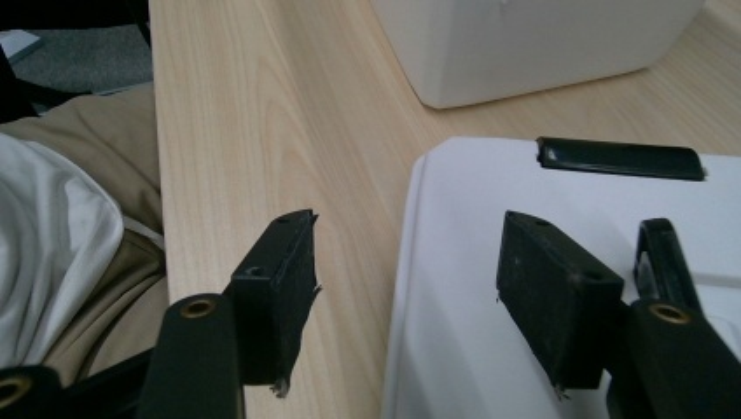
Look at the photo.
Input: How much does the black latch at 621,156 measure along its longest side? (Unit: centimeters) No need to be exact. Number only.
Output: 7
